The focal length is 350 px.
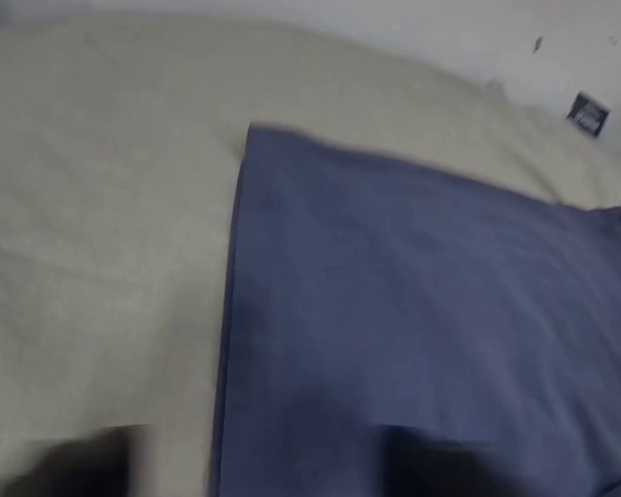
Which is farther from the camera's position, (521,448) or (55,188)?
(55,188)

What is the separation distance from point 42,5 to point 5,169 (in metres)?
0.935

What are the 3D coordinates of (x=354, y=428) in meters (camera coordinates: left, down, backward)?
(-0.023, 0.085, -0.156)

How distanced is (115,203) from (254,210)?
9.5cm

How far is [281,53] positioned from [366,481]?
1.866ft

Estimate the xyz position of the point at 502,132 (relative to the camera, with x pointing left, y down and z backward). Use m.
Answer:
(-0.317, -0.188, -0.514)

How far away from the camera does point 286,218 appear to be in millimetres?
238

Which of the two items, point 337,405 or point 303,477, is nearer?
point 303,477

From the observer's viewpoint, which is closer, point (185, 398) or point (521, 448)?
point (185, 398)

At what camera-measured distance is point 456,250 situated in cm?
26.3

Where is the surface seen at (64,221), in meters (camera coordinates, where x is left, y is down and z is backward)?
(0.158, -0.020, -0.192)

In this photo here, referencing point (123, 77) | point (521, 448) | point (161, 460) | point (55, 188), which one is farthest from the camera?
point (123, 77)

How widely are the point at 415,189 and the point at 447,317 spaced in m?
0.132

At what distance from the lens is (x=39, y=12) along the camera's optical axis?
673 mm

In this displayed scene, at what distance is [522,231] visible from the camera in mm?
315

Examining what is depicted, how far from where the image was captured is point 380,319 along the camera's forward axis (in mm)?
202

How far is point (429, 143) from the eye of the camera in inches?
15.19

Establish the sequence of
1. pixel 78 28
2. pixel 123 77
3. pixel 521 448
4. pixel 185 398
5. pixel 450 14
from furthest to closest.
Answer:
pixel 450 14 → pixel 78 28 → pixel 123 77 → pixel 521 448 → pixel 185 398

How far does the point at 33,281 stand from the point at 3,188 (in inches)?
4.19

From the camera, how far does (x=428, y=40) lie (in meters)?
0.817

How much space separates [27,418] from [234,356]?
10.8cm

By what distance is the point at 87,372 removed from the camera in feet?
0.453

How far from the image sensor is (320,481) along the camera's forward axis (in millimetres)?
135
